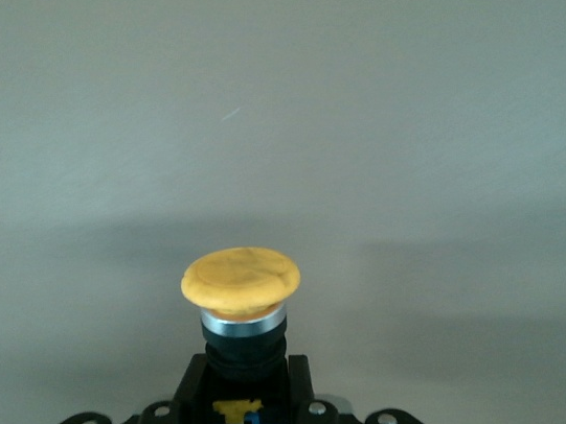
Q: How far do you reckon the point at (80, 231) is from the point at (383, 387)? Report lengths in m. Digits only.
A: 0.224
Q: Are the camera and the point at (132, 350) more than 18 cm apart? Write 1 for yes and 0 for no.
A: 1
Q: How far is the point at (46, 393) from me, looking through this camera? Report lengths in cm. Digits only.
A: 28.2
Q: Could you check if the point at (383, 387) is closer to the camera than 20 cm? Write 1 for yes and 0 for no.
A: 0
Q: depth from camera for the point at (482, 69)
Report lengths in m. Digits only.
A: 0.233
